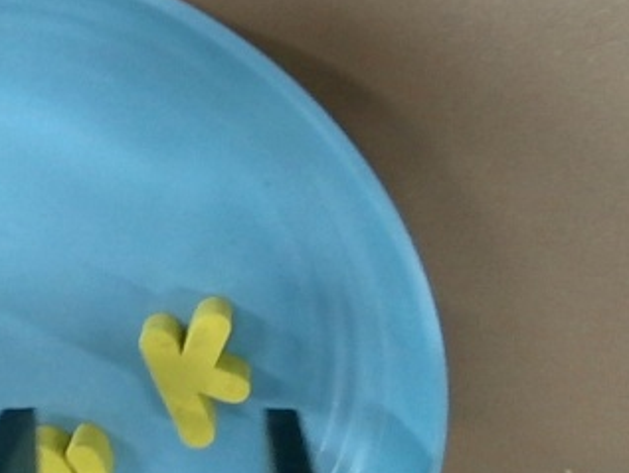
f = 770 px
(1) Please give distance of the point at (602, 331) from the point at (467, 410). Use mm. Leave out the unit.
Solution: 36
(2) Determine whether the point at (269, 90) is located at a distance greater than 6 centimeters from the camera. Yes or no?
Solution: yes
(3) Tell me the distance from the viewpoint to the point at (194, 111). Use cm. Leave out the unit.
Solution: 15.5
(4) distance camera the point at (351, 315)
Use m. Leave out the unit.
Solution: 0.171
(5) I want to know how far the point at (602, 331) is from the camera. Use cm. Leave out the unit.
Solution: 18.8
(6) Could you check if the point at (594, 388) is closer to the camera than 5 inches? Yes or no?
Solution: no
